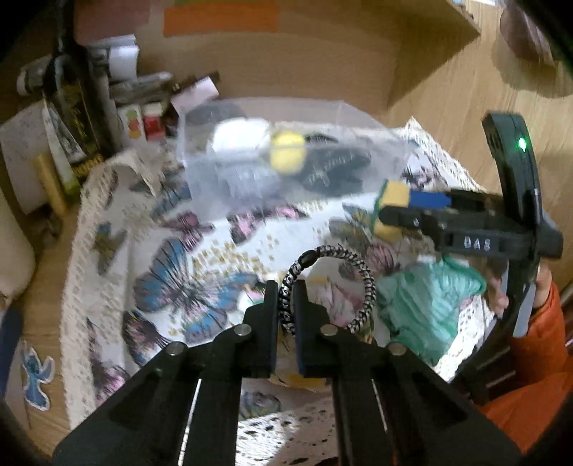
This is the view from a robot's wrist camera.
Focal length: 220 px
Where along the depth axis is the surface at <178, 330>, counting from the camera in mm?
125 millimeters

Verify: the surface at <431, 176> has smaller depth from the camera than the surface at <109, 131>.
No

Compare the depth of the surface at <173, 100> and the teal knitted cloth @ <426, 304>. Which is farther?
The surface at <173, 100>

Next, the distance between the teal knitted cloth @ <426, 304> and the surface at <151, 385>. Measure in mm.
165 millimeters

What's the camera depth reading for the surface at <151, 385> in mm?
45 millimeters

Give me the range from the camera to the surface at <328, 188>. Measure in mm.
231 millimeters

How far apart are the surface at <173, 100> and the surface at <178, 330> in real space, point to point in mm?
313 millimeters

